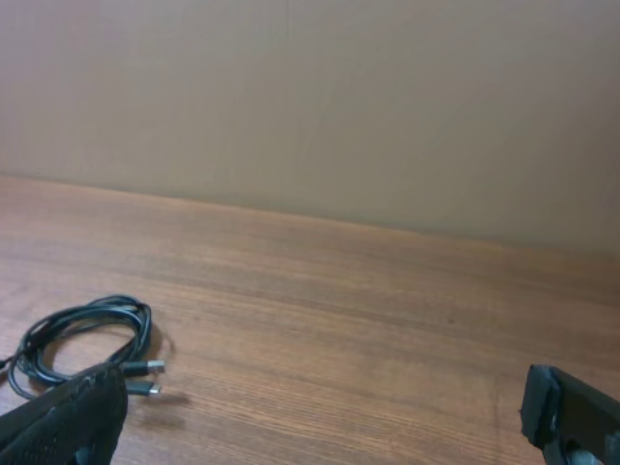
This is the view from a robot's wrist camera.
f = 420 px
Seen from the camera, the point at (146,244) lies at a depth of 559 millimetres.
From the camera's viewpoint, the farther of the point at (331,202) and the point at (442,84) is the point at (331,202).
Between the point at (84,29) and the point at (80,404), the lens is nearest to the point at (80,404).
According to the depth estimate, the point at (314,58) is 566 millimetres from the camera.
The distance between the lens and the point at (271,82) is 596 millimetres.
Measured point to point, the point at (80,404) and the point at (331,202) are 586 millimetres apart.
